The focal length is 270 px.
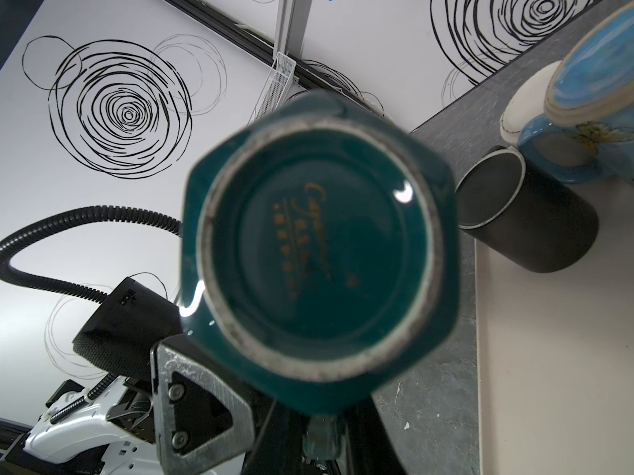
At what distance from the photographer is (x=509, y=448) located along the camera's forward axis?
0.232m

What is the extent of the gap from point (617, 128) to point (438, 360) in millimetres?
281

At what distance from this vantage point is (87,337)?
198 millimetres

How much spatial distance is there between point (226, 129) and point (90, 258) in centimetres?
44.3

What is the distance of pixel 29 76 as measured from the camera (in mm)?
629

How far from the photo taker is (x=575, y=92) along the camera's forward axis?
0.178 m

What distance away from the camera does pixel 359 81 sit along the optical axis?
2.422 ft

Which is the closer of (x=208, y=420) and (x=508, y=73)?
(x=208, y=420)

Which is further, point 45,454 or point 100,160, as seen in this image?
point 100,160

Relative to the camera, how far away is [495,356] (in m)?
0.274

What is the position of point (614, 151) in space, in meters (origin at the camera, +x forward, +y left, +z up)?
(0.180, -0.207, 0.056)

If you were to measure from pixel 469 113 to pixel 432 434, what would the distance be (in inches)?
20.30

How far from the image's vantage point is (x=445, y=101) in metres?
0.645

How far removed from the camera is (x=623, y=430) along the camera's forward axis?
0.176 meters

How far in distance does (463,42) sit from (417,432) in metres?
0.633

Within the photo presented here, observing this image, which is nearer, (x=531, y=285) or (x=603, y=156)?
(x=603, y=156)

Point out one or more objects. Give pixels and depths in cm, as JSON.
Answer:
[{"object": "black mug", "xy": [526, 222], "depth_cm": 22.4}]

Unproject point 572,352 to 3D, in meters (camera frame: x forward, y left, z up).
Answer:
(0.217, -0.213, -0.089)
